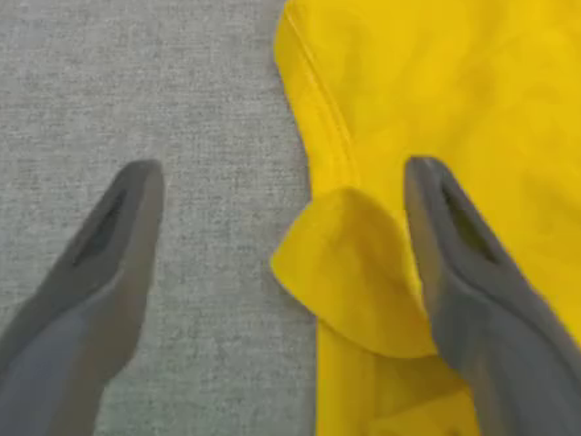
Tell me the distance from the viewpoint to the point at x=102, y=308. 8.1 centimeters
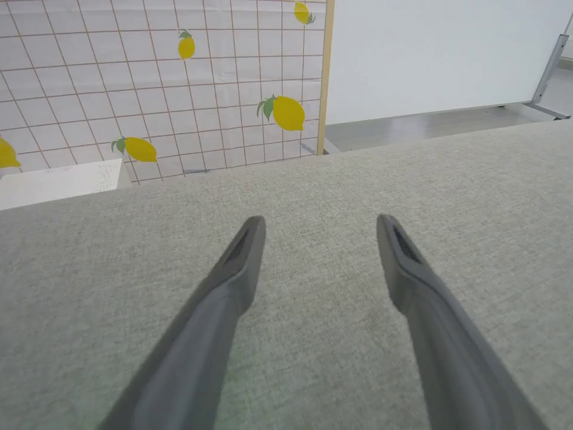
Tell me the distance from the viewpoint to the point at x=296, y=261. 13.2 centimeters
